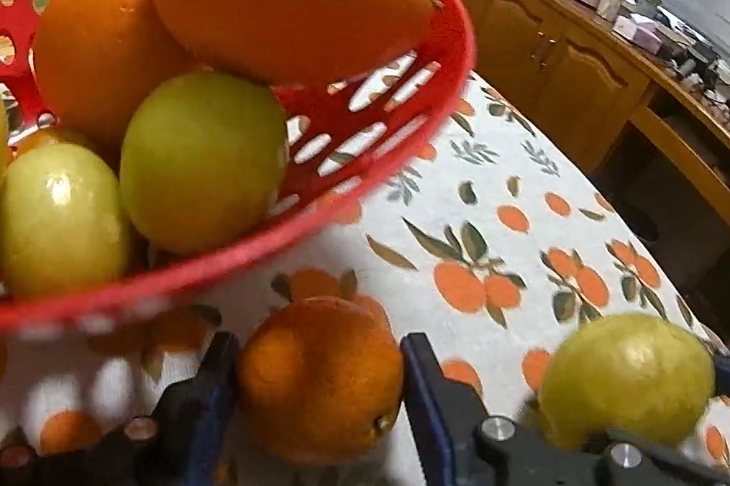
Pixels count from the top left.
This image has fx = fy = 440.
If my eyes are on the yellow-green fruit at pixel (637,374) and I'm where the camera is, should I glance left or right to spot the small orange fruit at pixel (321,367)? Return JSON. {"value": "left"}
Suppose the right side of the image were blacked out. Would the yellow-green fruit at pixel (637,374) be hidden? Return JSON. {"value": "yes"}
